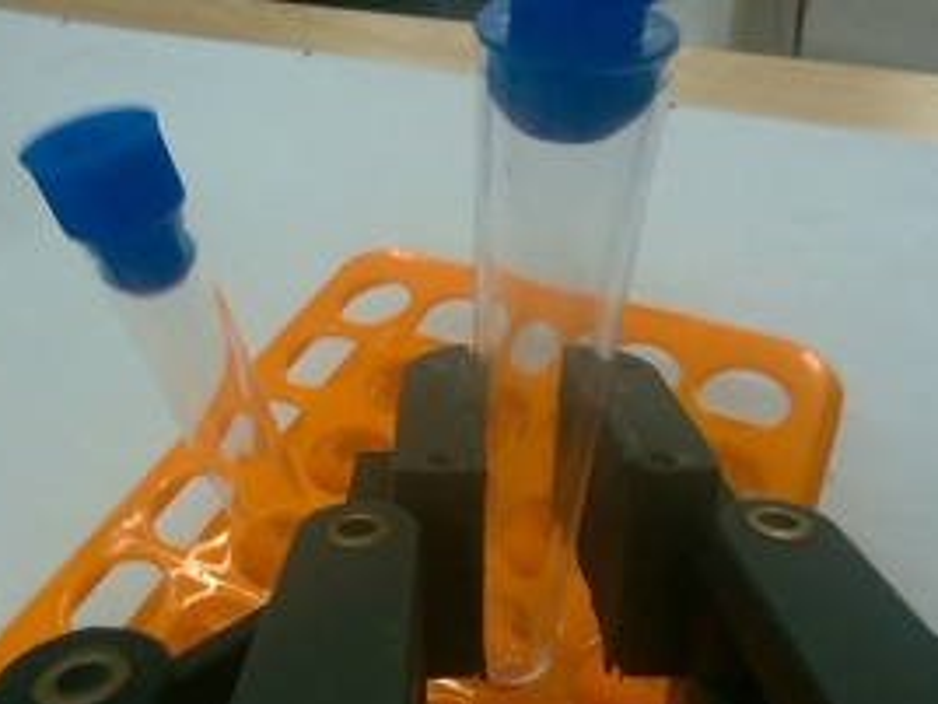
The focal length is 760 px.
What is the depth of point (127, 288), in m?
0.10
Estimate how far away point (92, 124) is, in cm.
9.3
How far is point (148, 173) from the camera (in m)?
0.09
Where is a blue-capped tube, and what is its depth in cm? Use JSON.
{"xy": [575, 54], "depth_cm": 4.6}
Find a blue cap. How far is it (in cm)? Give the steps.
Pixel: (99, 166)
Opposite edges: (77, 116), (163, 288)
Span in pixels = √((163 − 77)² + (288 − 116)²) = 192 px
True span ≈ 2.3 cm
Depth = focal length × true span / span in pixels = 760 × 2.3 / 192 = 9.1 cm
